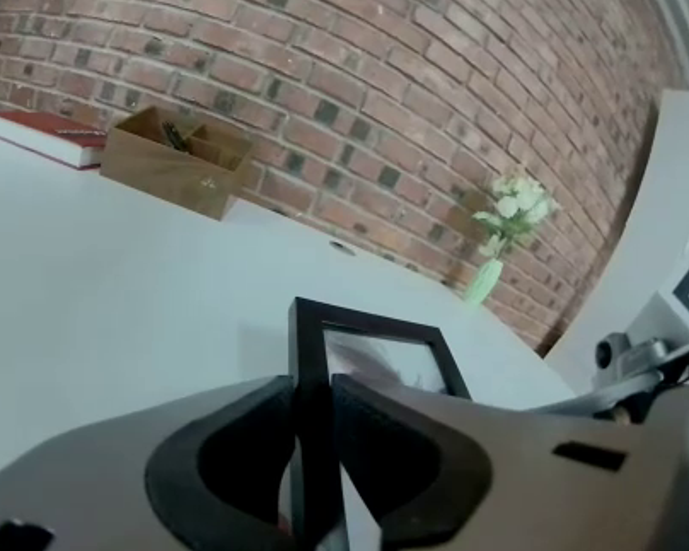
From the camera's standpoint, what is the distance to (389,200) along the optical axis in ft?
1.801

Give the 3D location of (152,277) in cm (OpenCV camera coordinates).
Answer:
(-14.5, 0.3, 16.5)

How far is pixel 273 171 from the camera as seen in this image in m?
0.470

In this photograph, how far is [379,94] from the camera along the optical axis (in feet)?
1.459

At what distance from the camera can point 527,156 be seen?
0.572 meters

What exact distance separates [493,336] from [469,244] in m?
0.265

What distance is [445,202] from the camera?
579 millimetres

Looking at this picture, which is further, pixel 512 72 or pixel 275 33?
pixel 512 72

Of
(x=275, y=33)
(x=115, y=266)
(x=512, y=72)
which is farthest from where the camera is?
(x=512, y=72)

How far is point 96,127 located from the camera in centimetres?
33.2

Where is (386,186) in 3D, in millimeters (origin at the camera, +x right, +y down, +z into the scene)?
(92, -189, 534)

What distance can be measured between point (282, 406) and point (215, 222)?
0.947 feet

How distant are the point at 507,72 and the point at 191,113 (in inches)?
28.03

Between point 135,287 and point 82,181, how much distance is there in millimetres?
220

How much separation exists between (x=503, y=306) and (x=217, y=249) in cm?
85.8

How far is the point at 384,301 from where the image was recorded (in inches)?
14.42

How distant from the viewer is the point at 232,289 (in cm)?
20.9

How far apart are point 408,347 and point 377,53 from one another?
54.4 cm

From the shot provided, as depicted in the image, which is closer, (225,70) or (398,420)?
(398,420)

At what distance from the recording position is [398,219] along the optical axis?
573 millimetres

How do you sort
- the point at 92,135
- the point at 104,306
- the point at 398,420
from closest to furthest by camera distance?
the point at 398,420, the point at 104,306, the point at 92,135

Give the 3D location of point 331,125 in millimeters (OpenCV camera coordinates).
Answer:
(-20, -293, 455)

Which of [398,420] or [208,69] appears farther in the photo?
[208,69]
